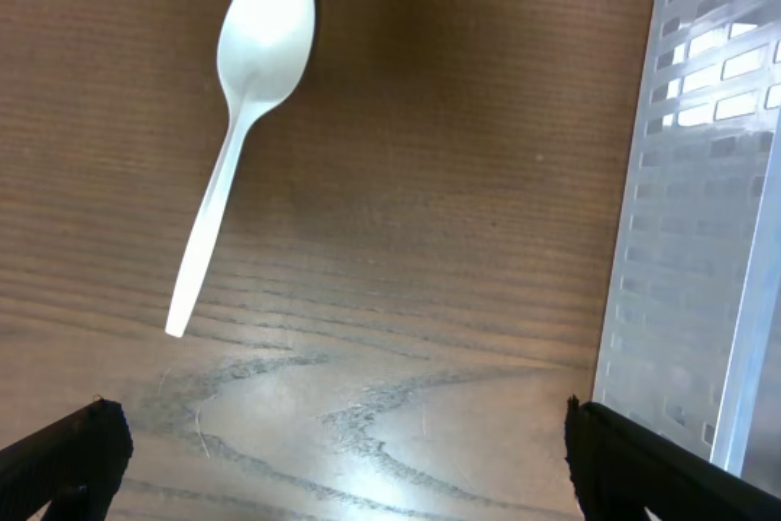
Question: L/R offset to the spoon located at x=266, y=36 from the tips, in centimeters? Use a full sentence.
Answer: The TCP must translate sideways to align with the spoon located at x=266, y=36, by 3.1 cm to the left.

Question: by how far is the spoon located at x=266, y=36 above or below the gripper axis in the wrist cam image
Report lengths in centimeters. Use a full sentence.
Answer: Viewed through the wrist-mounted camera, the spoon located at x=266, y=36 is displaced vertically from the gripper's boresight by 7.0 cm up.

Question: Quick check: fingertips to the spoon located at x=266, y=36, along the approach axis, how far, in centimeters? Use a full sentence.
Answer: Measured along the approach axis, the fingertips are short of the spoon located at x=266, y=36 by 14.9 cm.

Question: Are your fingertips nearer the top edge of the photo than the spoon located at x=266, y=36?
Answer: No.

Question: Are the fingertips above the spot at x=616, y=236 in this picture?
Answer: No.

